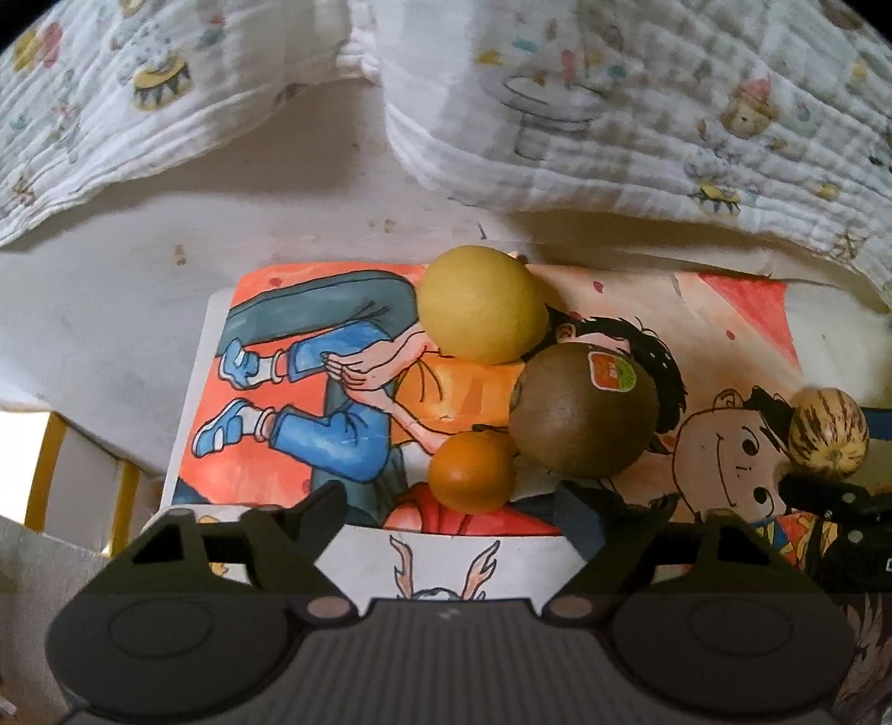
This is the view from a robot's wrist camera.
### Select the object that is smaller in real life: the yellow round fruit at column 481, row 308 or the small orange fruit at column 472, row 472.
the small orange fruit

### which direction does the small orange fruit at column 472, row 472 need to be dragged to reach the sticker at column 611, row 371, right or left?
right

### Starting from the small orange fruit at column 472, row 472, which way in the image do you go to reach the yellow round fruit at column 481, row 308: up or down?
up

### the move from the sticker at column 611, row 371 to the yellow round fruit at column 481, row 308 in camera left/right, up/down, forward/back?
4.9 cm left, 2.8 cm up, 2.4 cm forward

